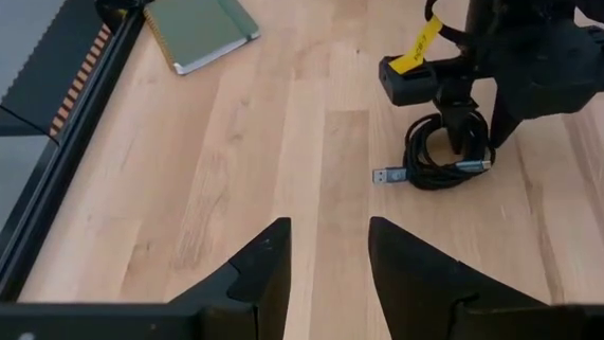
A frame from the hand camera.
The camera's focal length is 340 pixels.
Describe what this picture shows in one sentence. A robot's black gripper fingers point over a light wooden table, where another black robotic gripper is at a coiled black USB cable and a green notebook lies near the top edge.
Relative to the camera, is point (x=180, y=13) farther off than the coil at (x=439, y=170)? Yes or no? yes
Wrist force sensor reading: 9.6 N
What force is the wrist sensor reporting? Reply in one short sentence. The wrist sensor is reporting a force of 9.6 N.
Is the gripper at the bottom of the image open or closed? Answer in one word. Open
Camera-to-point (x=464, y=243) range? 29.5 centimeters
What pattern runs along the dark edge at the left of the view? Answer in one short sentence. It has a row of orange-tan and dark stripes.
